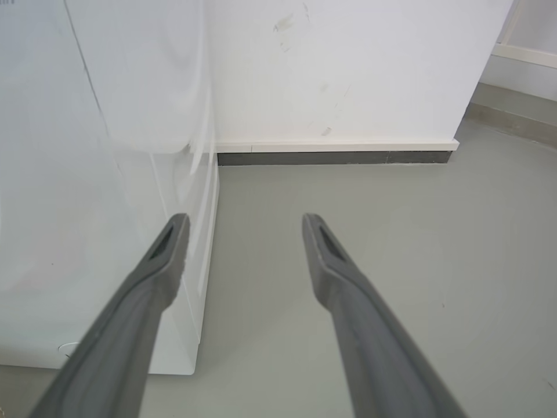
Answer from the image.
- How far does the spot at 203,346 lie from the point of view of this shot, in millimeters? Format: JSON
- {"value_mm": 461}
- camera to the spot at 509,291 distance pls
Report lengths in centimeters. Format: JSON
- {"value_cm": 58.8}
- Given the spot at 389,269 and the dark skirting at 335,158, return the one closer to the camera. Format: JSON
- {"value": "spot at 389,269"}
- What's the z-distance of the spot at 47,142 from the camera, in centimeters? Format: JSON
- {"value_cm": 14.4}
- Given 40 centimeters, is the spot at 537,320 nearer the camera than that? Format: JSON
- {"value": false}
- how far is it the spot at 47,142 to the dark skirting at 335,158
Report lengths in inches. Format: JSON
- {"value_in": 31.0}
